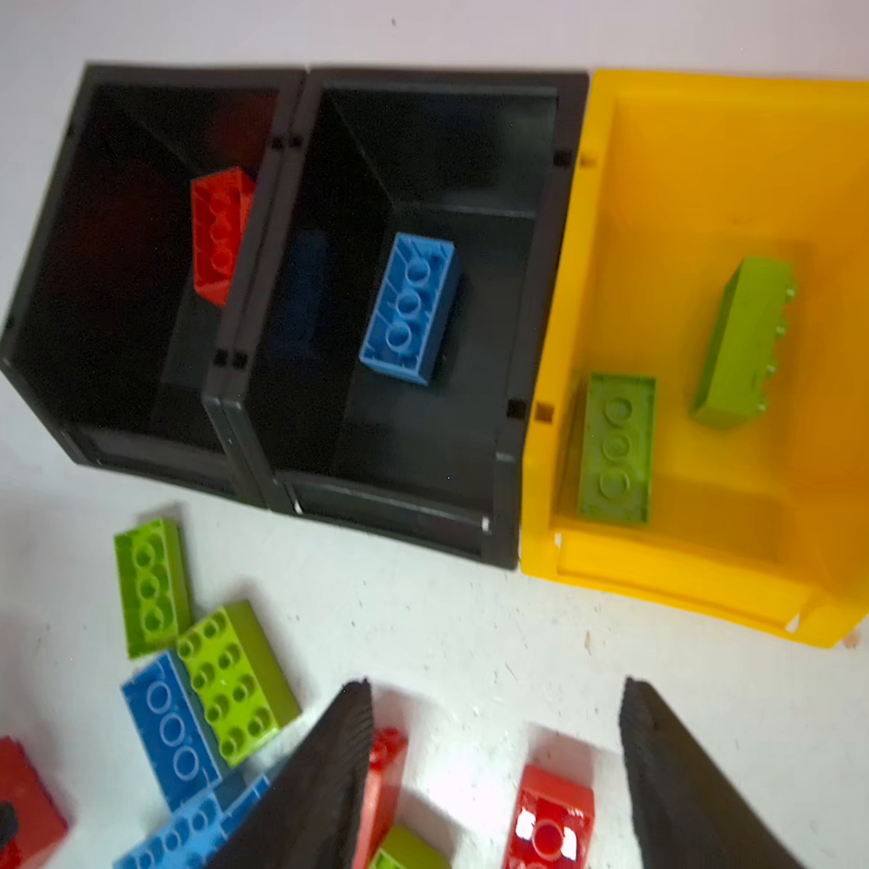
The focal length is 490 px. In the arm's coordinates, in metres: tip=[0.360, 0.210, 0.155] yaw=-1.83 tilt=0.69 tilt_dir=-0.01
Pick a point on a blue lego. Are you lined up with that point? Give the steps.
Blue lego: pixel (402, 339)
Going straight down, the gripper lands at: (544, 607)
Error right in the picture ≈ -0.067 m
Error up in the picture ≈ 0.123 m
Picture right, in the arm's axes = (cos(yaw), sin(yaw)) = (cos(-1.83), sin(-1.83)) = (-0.256, -0.967)
Picture up, in the arm's axes = (-sin(yaw), cos(yaw)) = (0.967, -0.256)
Move = error right * picture right + error up * picture up = -0.067 * (-0.256, -0.967) + 0.123 * (0.967, -0.256) = (0.136, 0.033) m
New position = tip + move = (0.360, 0.210) + (0.136, 0.033) = (0.496, 0.243) m
Length of the move = sqrt(0.136^2 + 0.033^2) = 0.140 m
Lined up (within 0.02 m)? 0.140 >= 0.02, so no
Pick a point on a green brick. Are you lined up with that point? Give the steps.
Green brick: pixel (224, 647)
Going straight down, the gripper lands at: (544, 607)
Error right in the picture ≈ -0.155 m
Error up in the picture ≈ -0.018 m
Picture right, in the arm's axes = (cos(yaw), sin(yaw)) = (cos(-1.83), sin(-1.83)) = (-0.256, -0.967)
Picture up, in the arm's axes = (-sin(yaw), cos(yaw)) = (0.967, -0.256)
Move = error right * picture right + error up * picture up = -0.155 * (-0.256, -0.967) + (-0.018) * (0.967, -0.256) = (0.022, 0.154) m
New position = tip + move = (0.360, 0.210) + (0.022, 0.154) = (0.382, 0.364) m
Length of the move = sqrt(0.022^2 + 0.154^2) = 0.156 m
Lined up (within 0.02 m)? 0.156 >= 0.02, so no
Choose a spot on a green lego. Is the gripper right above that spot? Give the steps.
Green lego: pixel (741, 363)
Going straight down, the gripper lands at: (544, 607)
Error right in the picture ≈ 0.085 m
Error up in the picture ≈ 0.096 m
Picture right, in the arm's axes = (cos(yaw), sin(yaw)) = (cos(-1.83), sin(-1.83)) = (-0.256, -0.967)
Picture up, in the arm's axes = (-sin(yaw), cos(yaw)) = (0.967, -0.256)
Move = error right * picture right + error up * picture up = 0.085 * (-0.256, -0.967) + 0.096 * (0.967, -0.256) = (0.071, -0.107) m
New position = tip + move = (0.360, 0.210) + (0.071, -0.107) = (0.431, 0.103) m
Length of the move = sqrt(0.071^2 + (-0.107)^2) = 0.128 m
Lined up (within 0.02 m)? 0.128 >= 0.02, so no
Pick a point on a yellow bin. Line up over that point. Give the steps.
Yellow bin: pixel (813, 173)
Going straight down, the gripper lands at: (544, 607)
Error right in the picture ≈ 0.113 m
Error up in the picture ≈ 0.161 m
Picture right, in the arm's axes = (cos(yaw), sin(yaw)) = (cos(-1.83), sin(-1.83)) = (-0.256, -0.967)
Picture up, in the arm's axes = (-sin(yaw), cos(yaw)) = (0.967, -0.256)
Move = error right * picture right + error up * picture up = 0.113 * (-0.256, -0.967) + 0.161 * (0.967, -0.256) = (0.127, -0.150) m
New position = tip + move = (0.360, 0.210) + (0.127, -0.150) = (0.487, 0.060) m
Length of the move = sqrt(0.127^2 + (-0.150)^2) = 0.197 m
Lined up already (within 0.02 m)? 0.197 >= 0.02, so no
